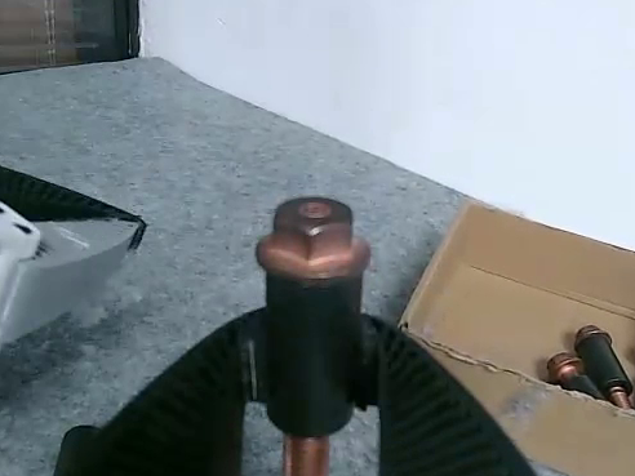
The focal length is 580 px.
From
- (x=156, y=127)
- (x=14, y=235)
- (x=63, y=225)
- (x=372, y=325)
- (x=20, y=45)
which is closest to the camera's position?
(x=372, y=325)

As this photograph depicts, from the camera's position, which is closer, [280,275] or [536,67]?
[280,275]

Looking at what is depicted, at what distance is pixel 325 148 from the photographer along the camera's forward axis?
566mm

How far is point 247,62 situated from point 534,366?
456mm

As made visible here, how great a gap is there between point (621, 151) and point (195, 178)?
33.1 cm

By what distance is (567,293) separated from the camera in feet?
1.26

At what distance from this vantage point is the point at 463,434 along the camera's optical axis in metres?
0.09

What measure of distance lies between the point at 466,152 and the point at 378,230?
12.6 centimetres

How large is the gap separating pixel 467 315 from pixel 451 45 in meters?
0.24

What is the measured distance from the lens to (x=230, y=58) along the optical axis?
0.65m

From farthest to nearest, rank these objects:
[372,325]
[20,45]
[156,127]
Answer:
[20,45] > [156,127] > [372,325]

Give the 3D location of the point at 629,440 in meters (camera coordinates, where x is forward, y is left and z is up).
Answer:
(0.242, -0.131, -0.085)

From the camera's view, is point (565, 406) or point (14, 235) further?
point (565, 406)

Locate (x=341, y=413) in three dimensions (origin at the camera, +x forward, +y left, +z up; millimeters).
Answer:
(113, -5, -34)

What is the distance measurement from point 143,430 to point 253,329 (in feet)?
0.10

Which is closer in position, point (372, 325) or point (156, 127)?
point (372, 325)

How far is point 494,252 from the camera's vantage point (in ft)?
1.28

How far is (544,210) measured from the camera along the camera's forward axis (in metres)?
0.48

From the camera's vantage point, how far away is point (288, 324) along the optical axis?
0.342 feet

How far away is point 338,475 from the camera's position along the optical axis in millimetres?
255

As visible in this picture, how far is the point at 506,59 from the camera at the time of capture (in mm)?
454

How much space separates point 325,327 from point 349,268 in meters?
0.01

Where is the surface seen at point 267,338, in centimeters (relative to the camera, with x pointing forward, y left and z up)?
(11.1, 0.9, -1.9)
